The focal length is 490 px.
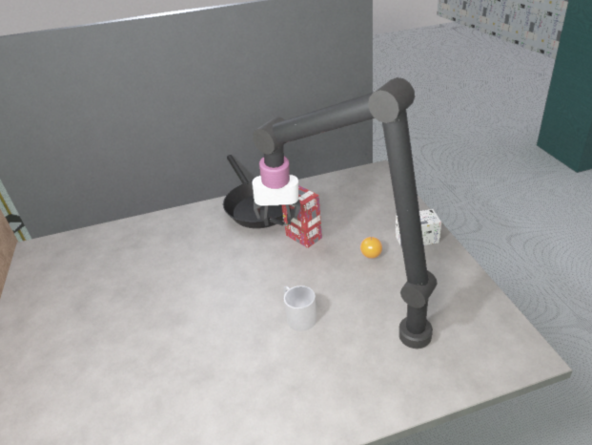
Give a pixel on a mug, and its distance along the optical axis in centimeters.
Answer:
(300, 315), 116.4 centimeters

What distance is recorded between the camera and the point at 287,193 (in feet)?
3.718

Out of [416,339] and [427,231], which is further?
[427,231]

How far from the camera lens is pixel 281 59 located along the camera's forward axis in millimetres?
1650

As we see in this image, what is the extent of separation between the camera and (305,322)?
118.0 cm

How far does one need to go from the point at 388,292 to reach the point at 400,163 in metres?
0.489

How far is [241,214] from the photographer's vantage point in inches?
63.06

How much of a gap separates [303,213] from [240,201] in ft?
1.194

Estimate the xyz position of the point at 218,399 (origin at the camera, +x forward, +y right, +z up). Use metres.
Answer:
(1.072, -0.165, -0.380)

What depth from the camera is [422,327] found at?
1.099 metres

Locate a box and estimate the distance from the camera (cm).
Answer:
(306, 220), 138.2 cm

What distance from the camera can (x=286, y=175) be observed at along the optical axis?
109.7 cm

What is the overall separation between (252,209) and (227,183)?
29.6 cm

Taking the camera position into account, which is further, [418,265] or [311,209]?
[311,209]

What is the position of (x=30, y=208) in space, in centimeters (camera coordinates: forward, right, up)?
(172.3, -90.2, 4.8)

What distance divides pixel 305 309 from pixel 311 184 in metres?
0.650

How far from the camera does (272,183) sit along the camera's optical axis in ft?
3.601

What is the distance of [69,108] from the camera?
1566 mm

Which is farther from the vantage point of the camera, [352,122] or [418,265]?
[418,265]
